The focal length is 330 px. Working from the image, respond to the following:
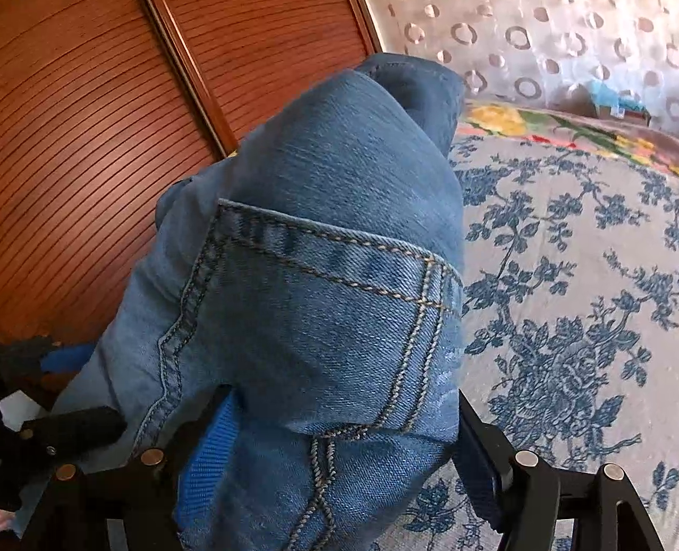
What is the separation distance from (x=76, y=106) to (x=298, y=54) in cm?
61.9

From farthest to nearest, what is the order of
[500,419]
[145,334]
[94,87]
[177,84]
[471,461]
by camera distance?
[177,84]
[94,87]
[500,419]
[145,334]
[471,461]

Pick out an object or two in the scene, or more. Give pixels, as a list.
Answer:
- woven flowered cotton bedspread (581, 317)

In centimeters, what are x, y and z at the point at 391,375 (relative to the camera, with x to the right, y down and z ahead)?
(1.5, 2.8, 9.2)

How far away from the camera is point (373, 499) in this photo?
0.288ft

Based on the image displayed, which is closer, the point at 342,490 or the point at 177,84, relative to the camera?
the point at 342,490

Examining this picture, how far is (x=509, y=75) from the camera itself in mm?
1642

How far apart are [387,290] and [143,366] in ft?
0.331

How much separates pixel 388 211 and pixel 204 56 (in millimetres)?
781

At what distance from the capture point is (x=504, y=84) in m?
1.703

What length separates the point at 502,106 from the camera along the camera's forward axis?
1.194m

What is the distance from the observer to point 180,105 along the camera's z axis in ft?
2.009

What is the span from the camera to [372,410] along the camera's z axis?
0.091 m

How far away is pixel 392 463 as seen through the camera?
0.090 metres

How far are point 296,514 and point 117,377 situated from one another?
0.092 meters

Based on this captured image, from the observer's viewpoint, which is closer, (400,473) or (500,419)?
(400,473)

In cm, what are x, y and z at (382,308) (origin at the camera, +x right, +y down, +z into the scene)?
(1.2, 0.9, 9.3)

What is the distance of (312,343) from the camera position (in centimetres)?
9.5
